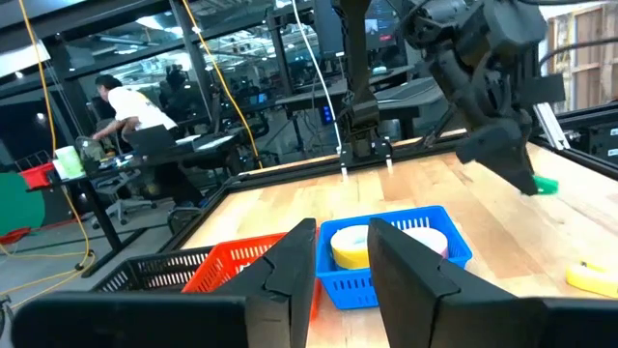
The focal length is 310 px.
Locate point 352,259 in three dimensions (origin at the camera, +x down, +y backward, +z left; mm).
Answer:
(92, -351, -46)

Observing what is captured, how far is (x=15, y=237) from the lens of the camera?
348.1 centimetres

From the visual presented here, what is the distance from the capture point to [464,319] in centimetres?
5.0

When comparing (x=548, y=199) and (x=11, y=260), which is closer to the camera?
(x=548, y=199)

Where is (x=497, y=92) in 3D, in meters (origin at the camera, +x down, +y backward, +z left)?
(-0.101, -0.368, -0.221)

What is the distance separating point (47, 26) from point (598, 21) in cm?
526.4

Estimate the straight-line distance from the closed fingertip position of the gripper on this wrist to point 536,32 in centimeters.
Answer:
34.4

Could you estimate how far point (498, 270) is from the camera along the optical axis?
13.39 inches

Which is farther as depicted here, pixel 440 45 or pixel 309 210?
pixel 309 210

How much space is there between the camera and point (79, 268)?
2639mm

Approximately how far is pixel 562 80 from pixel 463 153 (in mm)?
136

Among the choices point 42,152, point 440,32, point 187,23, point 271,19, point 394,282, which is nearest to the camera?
point 394,282

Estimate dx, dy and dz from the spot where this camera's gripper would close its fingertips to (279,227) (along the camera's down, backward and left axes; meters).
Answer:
(0.072, -0.457, 0.069)

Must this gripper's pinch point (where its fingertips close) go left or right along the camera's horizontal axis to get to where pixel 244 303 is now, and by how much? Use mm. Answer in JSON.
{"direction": "left", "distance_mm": 18}

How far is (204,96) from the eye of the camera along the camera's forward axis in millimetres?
2995

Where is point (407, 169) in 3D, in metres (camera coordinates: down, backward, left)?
(-0.017, -0.686, -0.209)

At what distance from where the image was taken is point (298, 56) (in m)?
1.62

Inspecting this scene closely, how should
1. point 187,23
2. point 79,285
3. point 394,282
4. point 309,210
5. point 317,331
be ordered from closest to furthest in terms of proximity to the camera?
point 394,282, point 317,331, point 309,210, point 79,285, point 187,23

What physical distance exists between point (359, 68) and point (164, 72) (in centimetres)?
337.9

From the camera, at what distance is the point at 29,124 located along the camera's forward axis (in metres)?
3.35

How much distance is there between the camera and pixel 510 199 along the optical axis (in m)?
0.47

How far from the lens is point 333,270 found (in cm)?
36.3

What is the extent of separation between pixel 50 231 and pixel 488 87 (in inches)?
184.08

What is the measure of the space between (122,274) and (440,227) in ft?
1.44

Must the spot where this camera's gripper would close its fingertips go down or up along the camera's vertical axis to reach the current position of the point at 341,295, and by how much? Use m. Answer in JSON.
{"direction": "down", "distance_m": 0.102}

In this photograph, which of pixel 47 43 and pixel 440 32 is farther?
pixel 47 43

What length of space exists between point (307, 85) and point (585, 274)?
1.44 meters
